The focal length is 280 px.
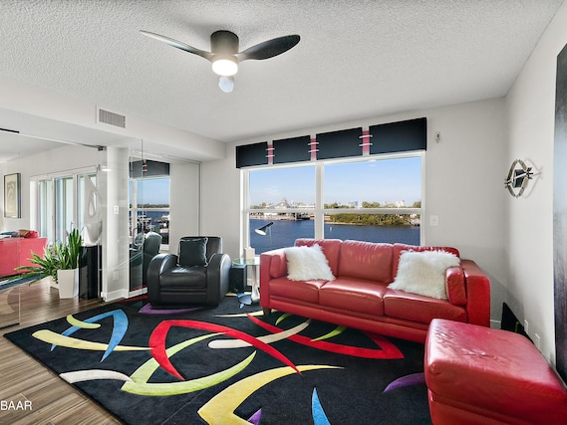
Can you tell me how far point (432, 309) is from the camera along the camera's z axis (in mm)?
2458

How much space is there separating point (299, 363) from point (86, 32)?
2.90m

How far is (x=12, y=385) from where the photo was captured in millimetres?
1913

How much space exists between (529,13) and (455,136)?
1.65 m

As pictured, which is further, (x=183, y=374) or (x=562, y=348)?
(x=183, y=374)

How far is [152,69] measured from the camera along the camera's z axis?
7.84 ft

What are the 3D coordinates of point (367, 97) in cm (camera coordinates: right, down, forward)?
(90, -126, 312)

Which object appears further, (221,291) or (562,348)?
(221,291)

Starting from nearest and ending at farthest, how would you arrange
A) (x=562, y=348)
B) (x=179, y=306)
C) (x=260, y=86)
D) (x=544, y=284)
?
(x=562, y=348) < (x=544, y=284) < (x=260, y=86) < (x=179, y=306)

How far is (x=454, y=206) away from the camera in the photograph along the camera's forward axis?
3389 millimetres

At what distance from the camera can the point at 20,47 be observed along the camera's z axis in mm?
1990

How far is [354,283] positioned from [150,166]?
3575mm

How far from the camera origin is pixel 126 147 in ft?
12.9

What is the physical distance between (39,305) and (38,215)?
129cm

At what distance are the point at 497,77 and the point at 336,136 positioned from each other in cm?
182

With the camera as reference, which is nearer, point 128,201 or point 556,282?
point 556,282

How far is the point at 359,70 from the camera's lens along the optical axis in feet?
8.23

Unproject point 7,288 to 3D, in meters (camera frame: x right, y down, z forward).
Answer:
(-3.22, 0.88, 3.14)

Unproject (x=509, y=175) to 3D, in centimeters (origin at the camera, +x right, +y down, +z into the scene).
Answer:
(219, -36, 286)

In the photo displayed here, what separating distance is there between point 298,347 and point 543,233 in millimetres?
2071

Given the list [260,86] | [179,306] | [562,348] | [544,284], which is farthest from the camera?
[179,306]

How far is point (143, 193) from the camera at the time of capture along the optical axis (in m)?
4.29

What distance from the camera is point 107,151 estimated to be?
389 centimetres
